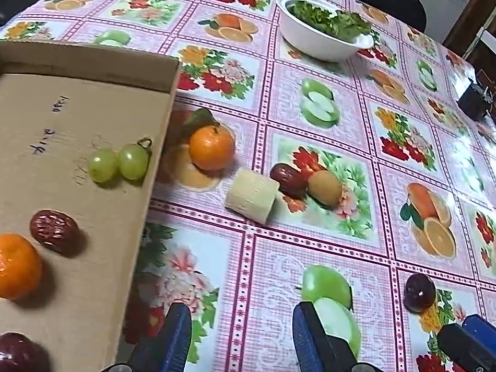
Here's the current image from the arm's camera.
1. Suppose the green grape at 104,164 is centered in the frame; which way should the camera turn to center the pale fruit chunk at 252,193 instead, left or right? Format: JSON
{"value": "right"}
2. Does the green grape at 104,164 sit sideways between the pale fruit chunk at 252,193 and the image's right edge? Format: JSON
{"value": "no"}
